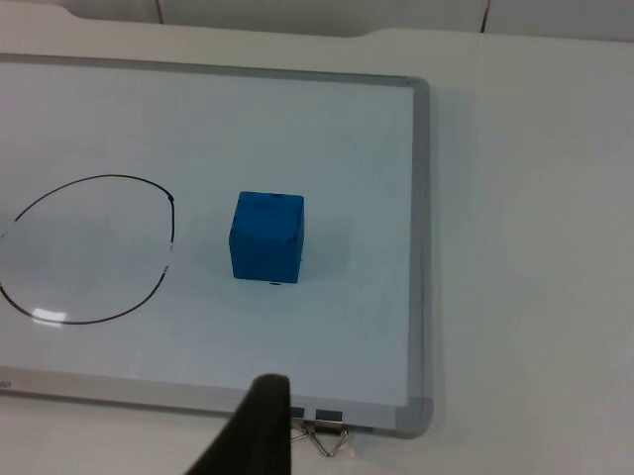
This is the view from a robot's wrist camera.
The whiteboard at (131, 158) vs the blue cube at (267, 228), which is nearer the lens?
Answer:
The blue cube is in front.
